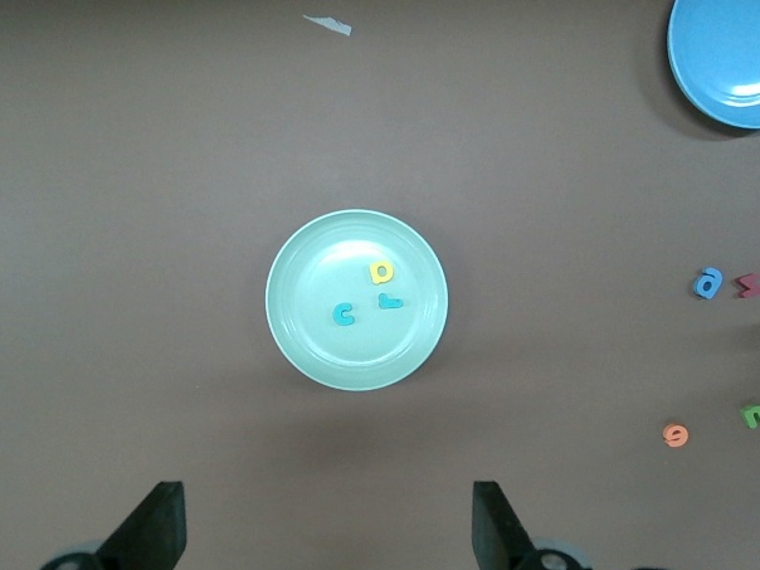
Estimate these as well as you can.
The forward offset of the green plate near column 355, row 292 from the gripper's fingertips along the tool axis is 0.389m.
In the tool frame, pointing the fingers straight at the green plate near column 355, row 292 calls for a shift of 0.003m right and 0.045m up.
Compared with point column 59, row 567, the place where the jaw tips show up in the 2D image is higher.
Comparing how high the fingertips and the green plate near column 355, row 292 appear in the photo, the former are lower.
